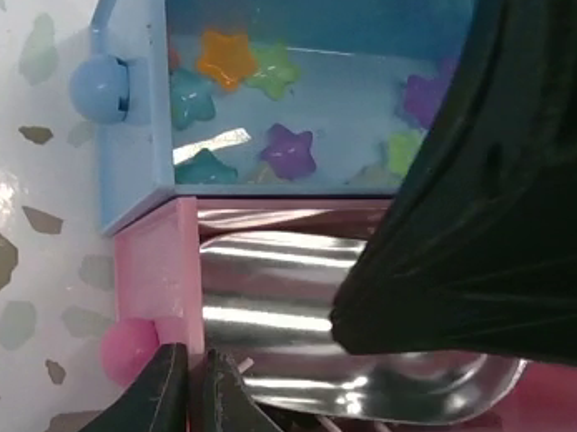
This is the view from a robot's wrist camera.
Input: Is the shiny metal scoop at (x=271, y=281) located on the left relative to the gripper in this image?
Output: No
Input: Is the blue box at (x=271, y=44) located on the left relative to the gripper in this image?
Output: No
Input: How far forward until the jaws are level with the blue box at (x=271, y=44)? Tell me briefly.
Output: Something like 0.136 m.
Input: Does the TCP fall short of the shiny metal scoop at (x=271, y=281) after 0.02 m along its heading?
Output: Yes
